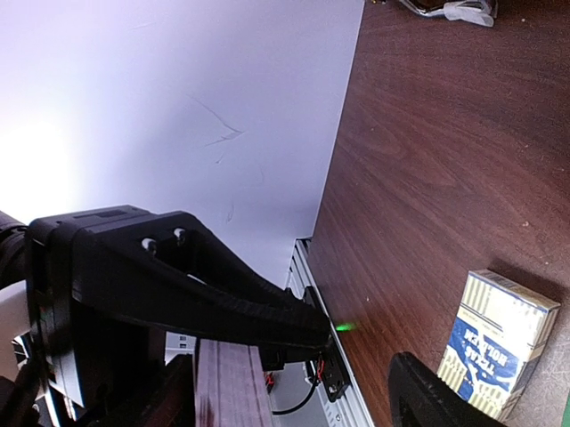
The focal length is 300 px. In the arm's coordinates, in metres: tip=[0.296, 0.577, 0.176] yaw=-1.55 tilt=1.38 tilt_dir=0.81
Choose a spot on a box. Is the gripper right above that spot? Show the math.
Box: pixel (503, 325)
Going straight down, the gripper lands at: (294, 372)
Offset right in the image ≈ -0.016 m (as if seen from straight overhead; perspective puts the point's pixel right of the landing spot)
Offset up in the image ≈ 0.002 m
Image right, in the arm's axes = (cos(yaw), sin(yaw)) = (cos(-1.55), sin(-1.55)) = (0.021, -1.000)
Image up, in the arm's axes = (-sin(yaw), cos(yaw)) = (1.000, 0.021)
Move = offset right × image right + offset up × image up = -0.016 × (0.021, -1.000) + 0.002 × (1.000, 0.021) = (0.002, 0.016) m
Target = tip + move = (0.296, 0.577) + (0.002, 0.016) = (0.298, 0.593) m
Length of the move = √(0.002² + 0.016²) = 0.016 m
Lined up (within 0.02 m)? 0.016 < 0.02, so yes
